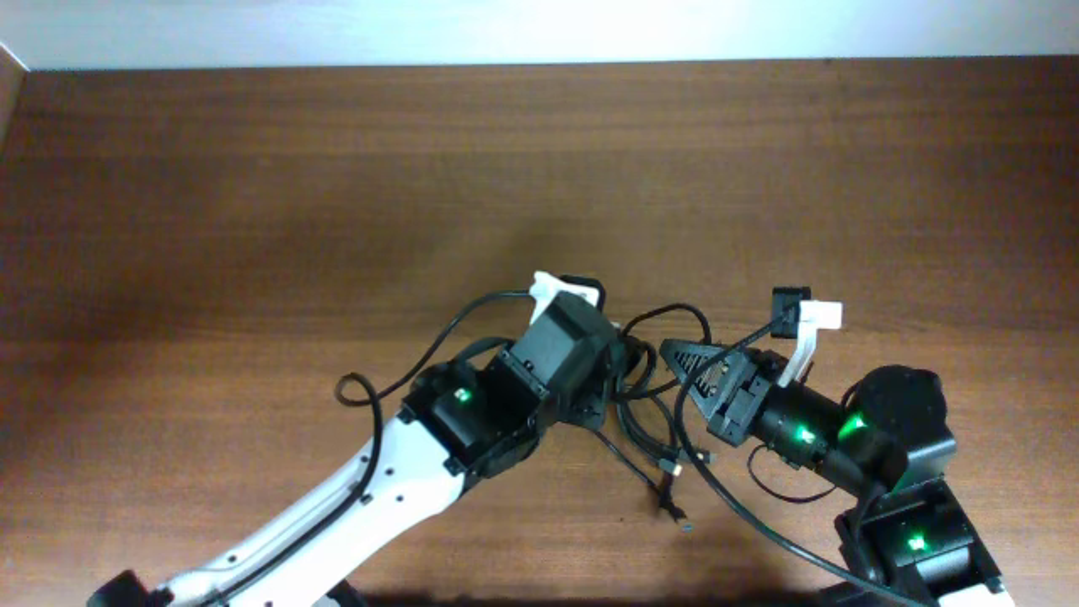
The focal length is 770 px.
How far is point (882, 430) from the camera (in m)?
0.506
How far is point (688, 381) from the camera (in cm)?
64.9
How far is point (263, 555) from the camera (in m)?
0.439
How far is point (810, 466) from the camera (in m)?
0.596
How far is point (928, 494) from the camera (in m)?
0.565
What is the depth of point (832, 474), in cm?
58.6
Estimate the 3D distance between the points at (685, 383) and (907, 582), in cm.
21.9
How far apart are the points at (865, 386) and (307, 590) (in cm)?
38.0
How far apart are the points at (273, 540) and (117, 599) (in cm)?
8.2
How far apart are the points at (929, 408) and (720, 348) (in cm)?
16.9
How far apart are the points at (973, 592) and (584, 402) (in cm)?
31.7
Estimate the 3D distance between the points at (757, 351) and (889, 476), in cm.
15.0
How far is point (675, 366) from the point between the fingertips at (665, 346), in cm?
2.1
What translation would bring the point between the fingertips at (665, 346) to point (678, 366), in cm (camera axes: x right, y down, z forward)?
0.9, 1.7, -1.2
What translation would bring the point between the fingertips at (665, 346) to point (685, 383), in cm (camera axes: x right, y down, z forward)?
1.4, 3.0, -1.7
